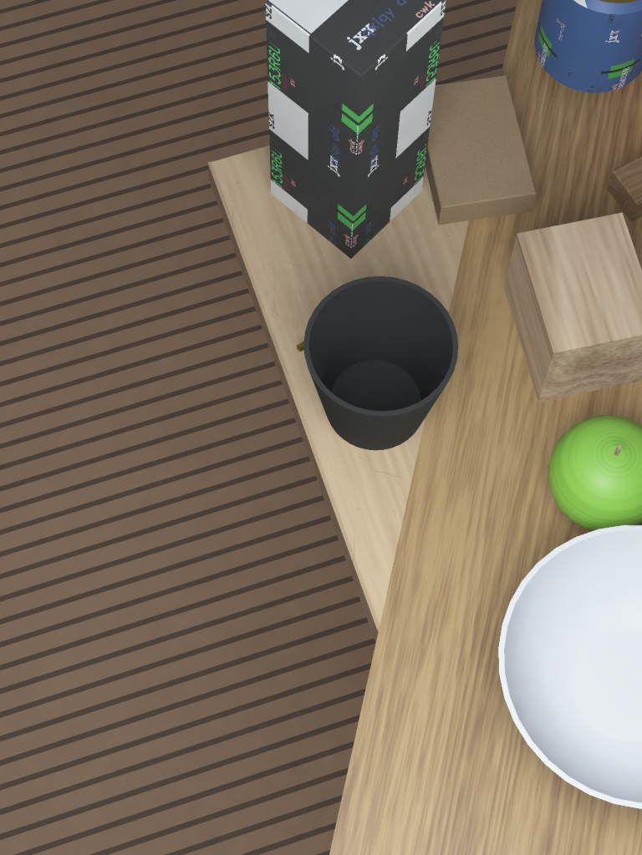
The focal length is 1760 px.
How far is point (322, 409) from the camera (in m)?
1.059
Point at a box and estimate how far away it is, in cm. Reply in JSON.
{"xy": [476, 153], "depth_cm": 110.1}
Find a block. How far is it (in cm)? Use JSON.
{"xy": [578, 306], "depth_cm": 100.8}
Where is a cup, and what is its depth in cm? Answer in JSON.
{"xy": [379, 358], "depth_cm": 106.6}
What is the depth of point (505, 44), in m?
2.059
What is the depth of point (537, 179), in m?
1.121
